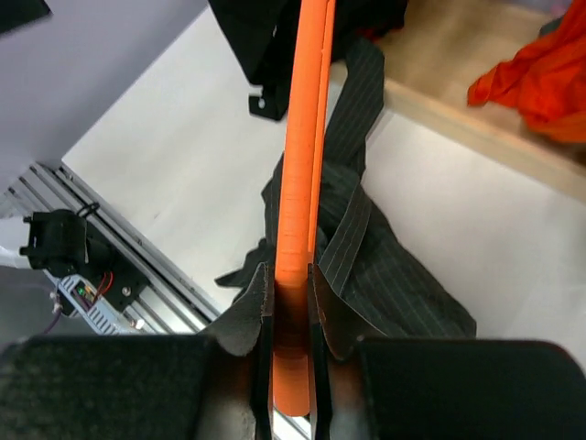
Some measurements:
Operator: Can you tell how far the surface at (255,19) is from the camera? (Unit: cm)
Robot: 44.0 cm.
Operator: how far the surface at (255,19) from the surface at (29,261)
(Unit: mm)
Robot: 441 mm
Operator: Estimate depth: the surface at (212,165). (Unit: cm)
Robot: Roughly 65.4 cm from the viewpoint.
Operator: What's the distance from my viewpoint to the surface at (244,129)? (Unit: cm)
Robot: 66.7 cm from the camera.
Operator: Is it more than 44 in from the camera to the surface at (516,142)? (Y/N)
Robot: N
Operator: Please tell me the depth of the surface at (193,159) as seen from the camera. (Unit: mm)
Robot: Roughly 668 mm from the viewpoint.
